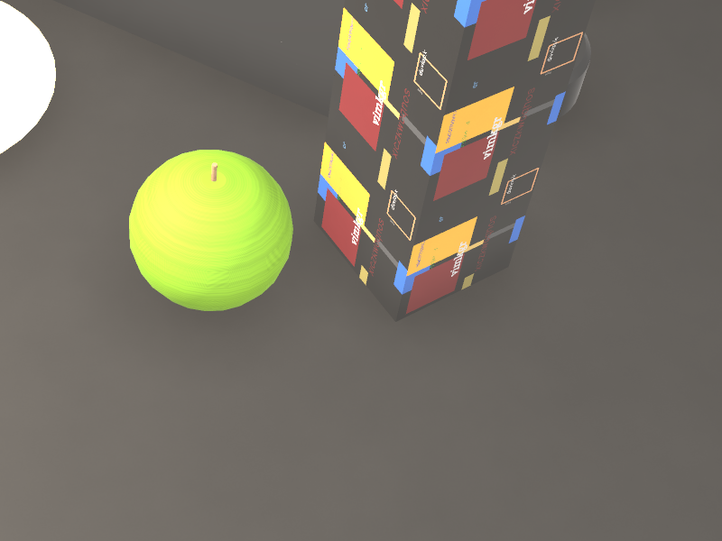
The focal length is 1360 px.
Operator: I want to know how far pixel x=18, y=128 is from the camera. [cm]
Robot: 69.9 centimeters.
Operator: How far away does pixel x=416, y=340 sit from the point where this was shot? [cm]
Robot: 66.3 centimeters.
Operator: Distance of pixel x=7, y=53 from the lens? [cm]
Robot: 73.8 centimeters.
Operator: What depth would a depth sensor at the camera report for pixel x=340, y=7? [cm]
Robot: 69.0 centimeters.
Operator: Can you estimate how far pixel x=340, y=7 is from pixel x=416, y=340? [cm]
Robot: 17.4 centimeters.
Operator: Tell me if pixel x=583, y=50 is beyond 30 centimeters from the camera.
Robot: Yes.
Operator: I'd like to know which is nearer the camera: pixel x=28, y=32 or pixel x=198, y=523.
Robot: Pixel x=198, y=523.
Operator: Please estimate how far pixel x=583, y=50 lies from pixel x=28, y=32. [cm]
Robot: 30.7 centimeters.
